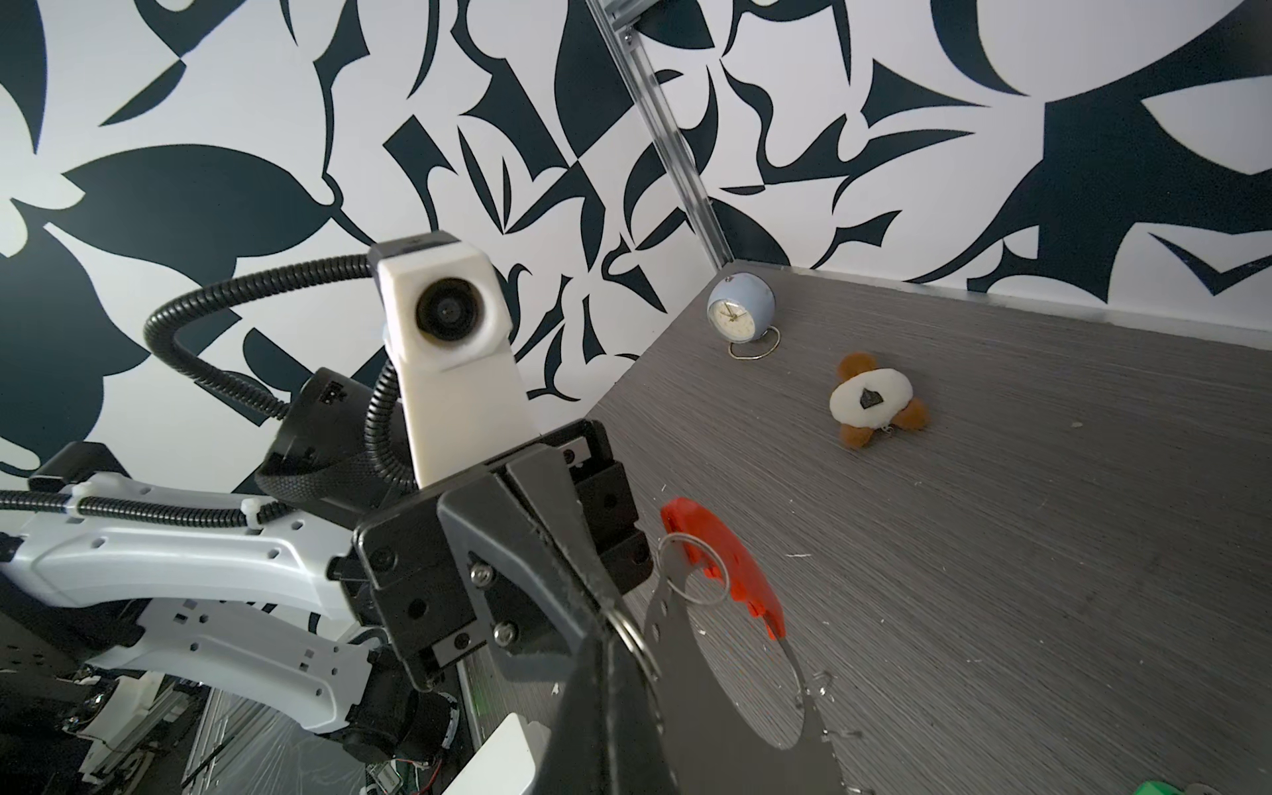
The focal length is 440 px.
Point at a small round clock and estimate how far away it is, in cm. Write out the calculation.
Pixel: (739, 305)
Opposite edges: (719, 332), (774, 299)
Size in the image = √((774 − 719)² + (332 − 299)²) = 64 px
Physical size ≈ 8.4 cm
Depth = focal length × physical size / size in the image = 440 × 8.4 / 64 = 57.8 cm
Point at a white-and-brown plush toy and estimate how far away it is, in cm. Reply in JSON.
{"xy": [872, 401], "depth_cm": 44.8}
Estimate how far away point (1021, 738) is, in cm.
28.3
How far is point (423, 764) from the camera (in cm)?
48.8
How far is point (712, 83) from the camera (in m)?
0.61
